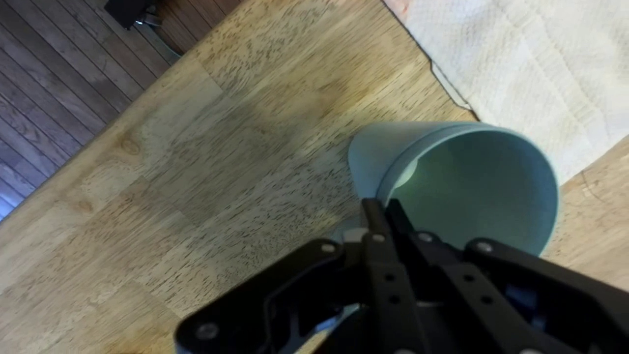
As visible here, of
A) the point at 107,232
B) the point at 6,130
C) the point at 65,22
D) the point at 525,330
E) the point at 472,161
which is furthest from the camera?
the point at 6,130

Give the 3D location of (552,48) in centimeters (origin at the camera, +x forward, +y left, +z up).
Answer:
(28.4, -18.5, 10.3)

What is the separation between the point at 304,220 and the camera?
0.324m

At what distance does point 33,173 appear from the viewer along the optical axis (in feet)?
4.061

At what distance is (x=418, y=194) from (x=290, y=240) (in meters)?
0.125

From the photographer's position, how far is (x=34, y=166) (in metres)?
1.230

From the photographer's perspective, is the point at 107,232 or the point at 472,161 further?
the point at 107,232

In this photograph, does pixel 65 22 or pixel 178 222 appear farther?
pixel 65 22

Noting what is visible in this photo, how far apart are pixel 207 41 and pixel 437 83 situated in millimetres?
183

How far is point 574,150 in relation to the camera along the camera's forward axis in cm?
31.7

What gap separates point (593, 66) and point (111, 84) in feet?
4.090

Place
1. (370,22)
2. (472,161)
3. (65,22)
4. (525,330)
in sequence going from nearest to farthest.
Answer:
(525,330) → (472,161) → (370,22) → (65,22)

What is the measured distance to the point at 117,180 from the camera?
0.979 ft

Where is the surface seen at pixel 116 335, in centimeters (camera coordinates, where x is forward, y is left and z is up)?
(35.4, 19.7, -15.2)

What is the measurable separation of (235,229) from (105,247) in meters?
0.116

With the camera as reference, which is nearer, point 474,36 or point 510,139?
point 510,139

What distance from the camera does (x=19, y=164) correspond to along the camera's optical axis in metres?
1.225

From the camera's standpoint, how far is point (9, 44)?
3.584ft

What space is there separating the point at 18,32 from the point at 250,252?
48.46 inches

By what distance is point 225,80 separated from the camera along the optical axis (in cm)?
27.7

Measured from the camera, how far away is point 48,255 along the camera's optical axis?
0.318 m

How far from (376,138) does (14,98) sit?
4.516ft

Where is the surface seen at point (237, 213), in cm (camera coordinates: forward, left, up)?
(31.7, 7.0, -2.9)
